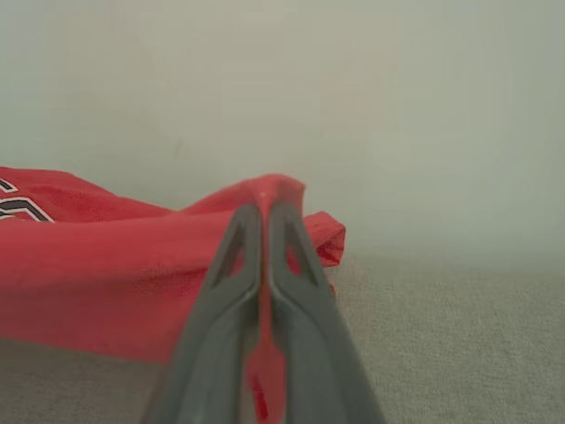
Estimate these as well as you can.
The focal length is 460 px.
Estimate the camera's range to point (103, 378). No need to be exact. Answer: Roughly 24 cm.
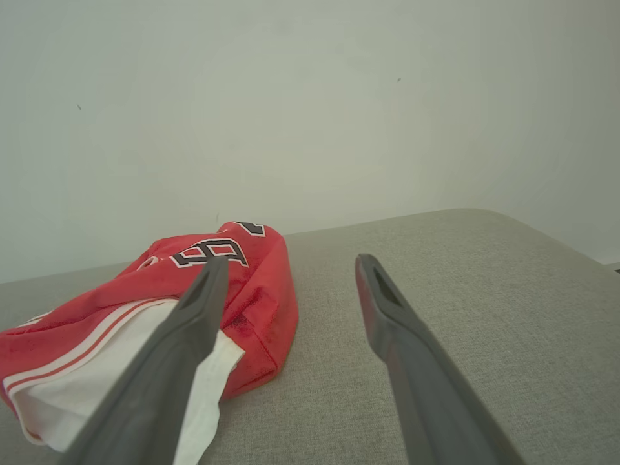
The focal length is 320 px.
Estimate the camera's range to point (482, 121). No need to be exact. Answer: Roughly 63 cm.
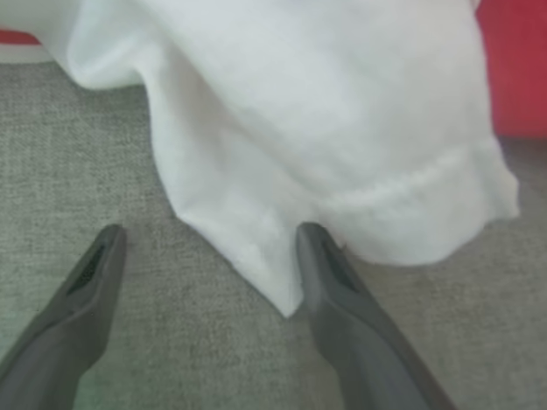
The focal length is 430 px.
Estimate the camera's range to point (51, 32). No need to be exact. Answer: Roughly 10 cm.
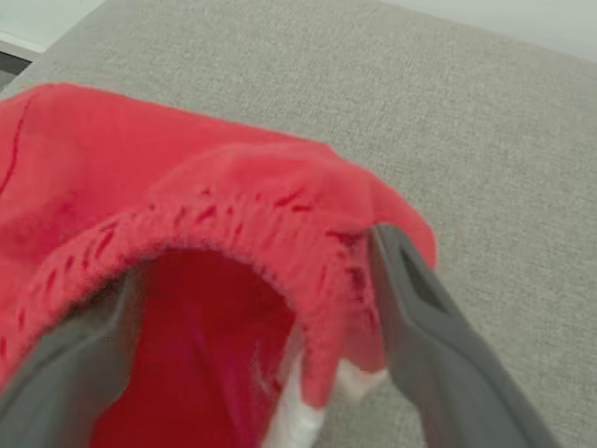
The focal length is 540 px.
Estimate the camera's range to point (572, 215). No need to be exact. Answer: Roughly 26 cm.
